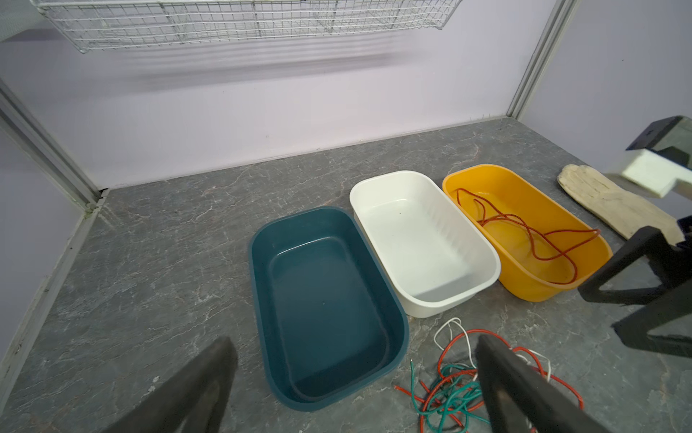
How deep is the yellow bin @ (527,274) relative to the fingertips, in the gripper's pointing direction?

0.194 metres or so.

How much farther forward along the gripper's pointing direction is the white tray @ (440,260) than the fingertips?

Close to 0.275 metres.

Is the white tray @ (440,260) on the gripper's right or left side?

I'd say right.

Teleop check — nudging the hand 0.1 metres forward, would it still be short of the dark blue tray @ (332,323)? Yes or no?

Yes.

What lateral offset do the fingertips have to make up to be aligned with the dark blue tray @ (332,323)?

For the dark blue tray @ (332,323): 0.022 metres left.

How far left or right of the fingertips is the yellow bin?

Around 0.241 metres right.

